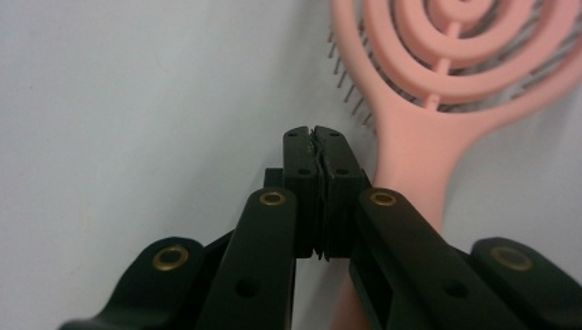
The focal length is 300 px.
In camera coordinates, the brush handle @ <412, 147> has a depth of 8.6 cm.
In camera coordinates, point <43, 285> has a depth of 11.9 cm.
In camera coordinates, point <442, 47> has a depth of 8.4 cm.
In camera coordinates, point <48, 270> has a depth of 11.9 cm.
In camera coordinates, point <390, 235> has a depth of 6.3 cm.
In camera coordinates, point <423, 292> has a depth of 4.9 cm.
